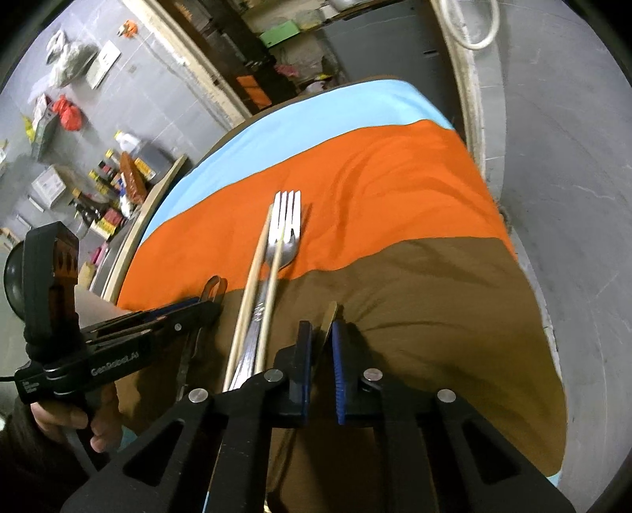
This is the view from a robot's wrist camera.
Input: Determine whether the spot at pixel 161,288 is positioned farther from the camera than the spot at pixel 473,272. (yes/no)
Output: yes
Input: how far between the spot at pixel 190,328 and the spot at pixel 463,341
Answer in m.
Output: 0.169m
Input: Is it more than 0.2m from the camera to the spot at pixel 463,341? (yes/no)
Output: no
